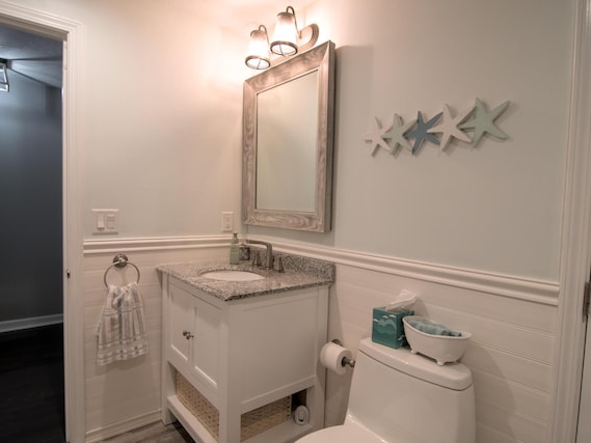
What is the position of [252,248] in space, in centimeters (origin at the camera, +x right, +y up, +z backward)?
(-27, -17, -214)

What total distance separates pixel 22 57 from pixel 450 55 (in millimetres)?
3074

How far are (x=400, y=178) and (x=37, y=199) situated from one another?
3384 millimetres

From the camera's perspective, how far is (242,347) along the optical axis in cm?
139

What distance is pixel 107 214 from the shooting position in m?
1.78

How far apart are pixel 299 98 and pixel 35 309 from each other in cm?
326

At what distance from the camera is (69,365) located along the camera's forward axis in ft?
5.67

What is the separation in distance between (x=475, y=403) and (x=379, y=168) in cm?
95

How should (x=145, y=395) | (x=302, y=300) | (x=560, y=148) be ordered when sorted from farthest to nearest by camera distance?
(x=145, y=395)
(x=302, y=300)
(x=560, y=148)

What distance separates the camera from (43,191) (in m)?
3.21

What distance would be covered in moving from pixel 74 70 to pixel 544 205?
2078mm

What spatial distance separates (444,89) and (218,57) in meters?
1.45

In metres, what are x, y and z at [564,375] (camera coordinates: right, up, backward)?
(0.78, -0.44, -0.96)

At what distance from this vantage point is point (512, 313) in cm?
107

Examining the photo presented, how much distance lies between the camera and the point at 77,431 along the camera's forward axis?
1.73 meters

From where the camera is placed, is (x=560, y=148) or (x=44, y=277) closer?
(x=560, y=148)

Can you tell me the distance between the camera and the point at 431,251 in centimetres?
129

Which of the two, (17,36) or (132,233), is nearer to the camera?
(132,233)

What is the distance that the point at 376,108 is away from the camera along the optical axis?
1479 mm

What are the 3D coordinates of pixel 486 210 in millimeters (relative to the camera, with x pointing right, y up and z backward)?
(651, 39, -1129)

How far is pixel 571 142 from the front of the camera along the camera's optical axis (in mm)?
937

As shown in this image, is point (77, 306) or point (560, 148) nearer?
point (560, 148)

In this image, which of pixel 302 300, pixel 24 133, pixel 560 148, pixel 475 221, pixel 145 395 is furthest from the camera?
pixel 24 133
